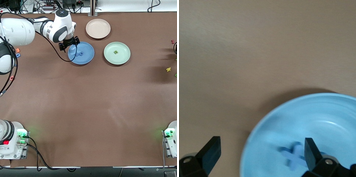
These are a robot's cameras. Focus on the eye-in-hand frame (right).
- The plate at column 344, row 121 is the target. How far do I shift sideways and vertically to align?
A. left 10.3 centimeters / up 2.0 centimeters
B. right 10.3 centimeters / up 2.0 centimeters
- B
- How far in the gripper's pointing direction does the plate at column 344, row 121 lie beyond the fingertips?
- 2.0 centimeters
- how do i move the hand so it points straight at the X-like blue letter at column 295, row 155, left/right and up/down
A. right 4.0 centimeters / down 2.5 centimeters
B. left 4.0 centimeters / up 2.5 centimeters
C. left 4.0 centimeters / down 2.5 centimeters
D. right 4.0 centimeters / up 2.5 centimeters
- A
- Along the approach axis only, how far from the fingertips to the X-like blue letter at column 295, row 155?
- 2.1 centimeters
